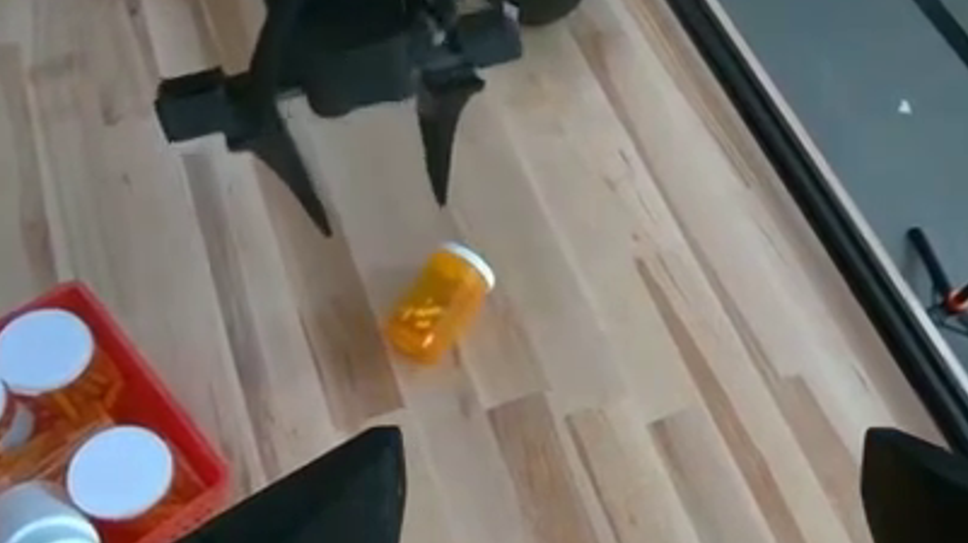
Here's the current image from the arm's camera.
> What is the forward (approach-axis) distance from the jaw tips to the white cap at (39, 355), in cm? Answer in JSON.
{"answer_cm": 24.7}
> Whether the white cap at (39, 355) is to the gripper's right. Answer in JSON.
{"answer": false}
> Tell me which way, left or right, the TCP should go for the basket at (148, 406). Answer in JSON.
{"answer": "left"}
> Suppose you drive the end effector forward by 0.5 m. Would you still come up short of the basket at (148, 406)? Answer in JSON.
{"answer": false}
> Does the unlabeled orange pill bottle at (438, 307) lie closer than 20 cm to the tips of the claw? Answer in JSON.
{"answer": false}
